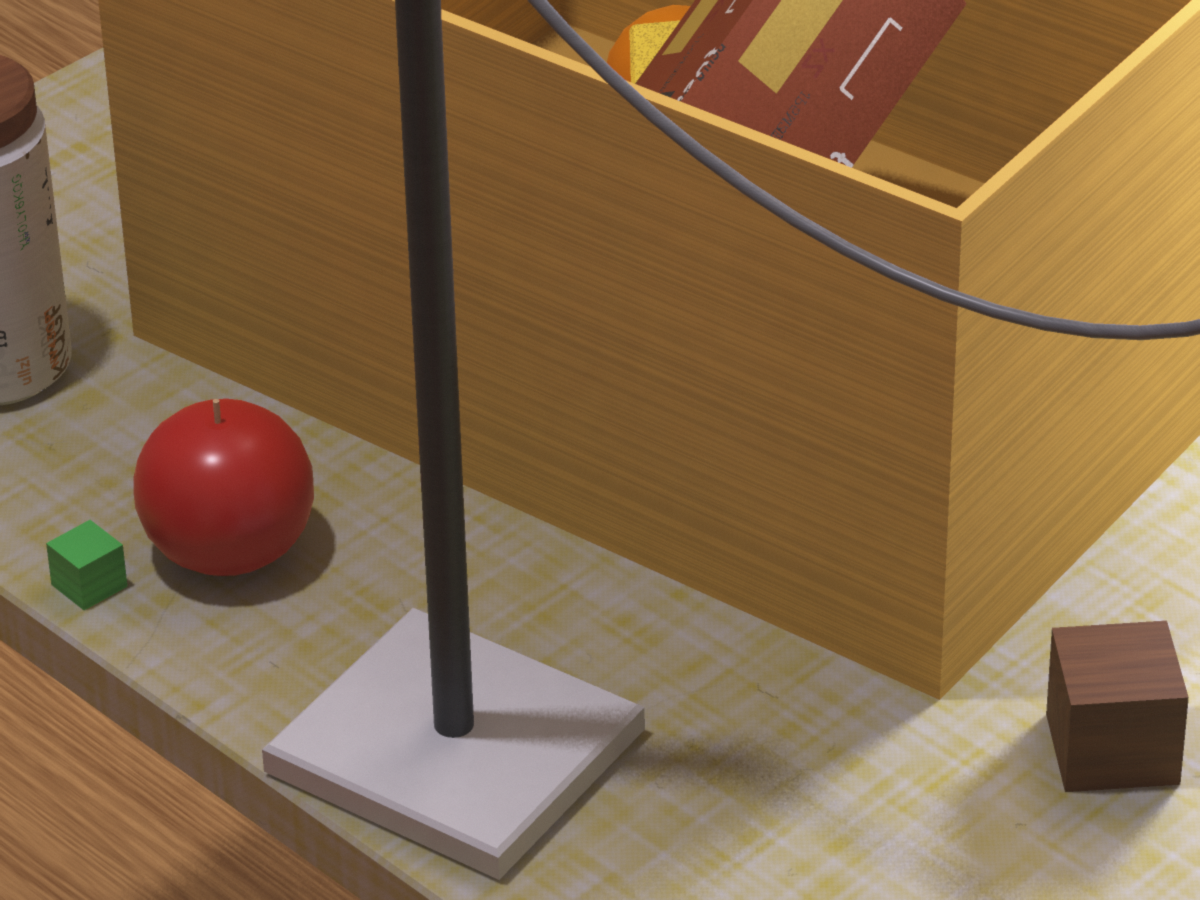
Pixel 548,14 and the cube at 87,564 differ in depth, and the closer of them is pixel 548,14.
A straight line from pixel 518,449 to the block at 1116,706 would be 1 ft long.
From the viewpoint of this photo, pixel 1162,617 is 5 ft away.
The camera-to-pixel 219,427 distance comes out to 5 ft.
